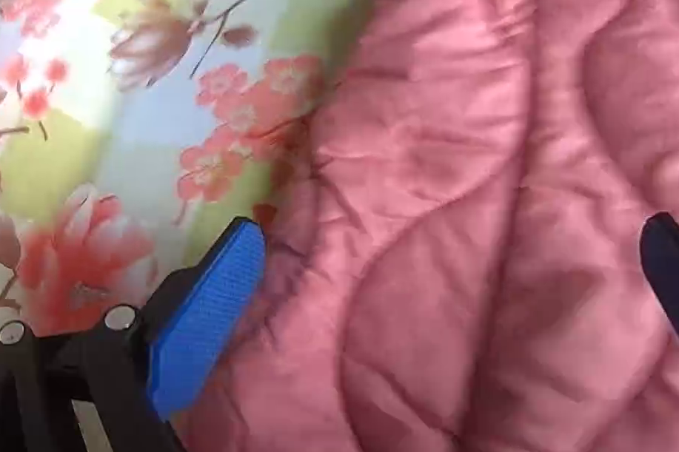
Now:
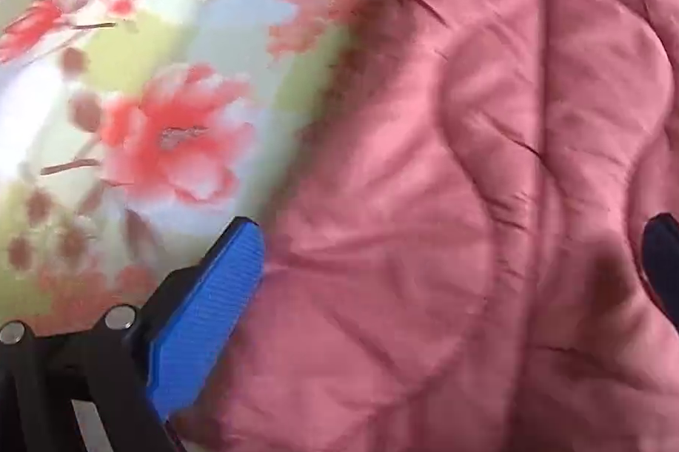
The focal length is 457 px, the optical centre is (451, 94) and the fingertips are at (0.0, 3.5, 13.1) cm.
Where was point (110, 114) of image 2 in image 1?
[26, 248]
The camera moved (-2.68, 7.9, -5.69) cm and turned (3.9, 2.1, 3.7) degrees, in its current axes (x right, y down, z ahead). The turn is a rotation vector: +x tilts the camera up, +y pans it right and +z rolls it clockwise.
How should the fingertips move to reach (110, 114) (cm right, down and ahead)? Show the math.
Match in image 1: (26, 248)
Lens distortion: too large to triangulate
Depth ≈ 16.9 cm
Right of the camera ≈ -15.8 cm
Down from the camera ≈ 0.9 cm
Offset = (right, down, depth) - fingertips = (-15.8, 0.9, 16.9) - (0.0, 3.5, 13.1) = (-15.8, -2.6, 3.8) cm
Between the fingers? no
